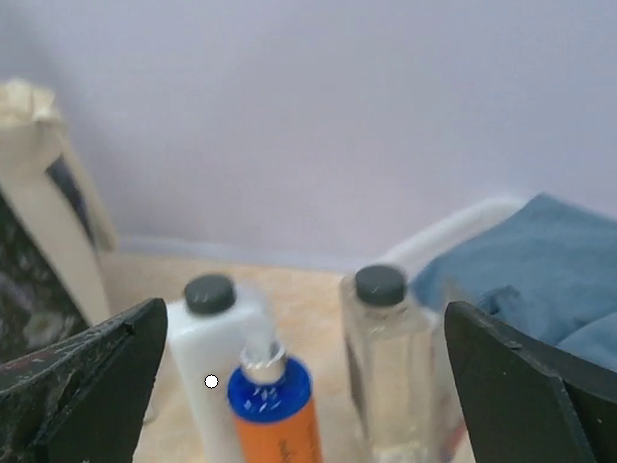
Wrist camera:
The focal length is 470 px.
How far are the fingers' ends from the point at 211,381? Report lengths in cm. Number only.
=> 21.1
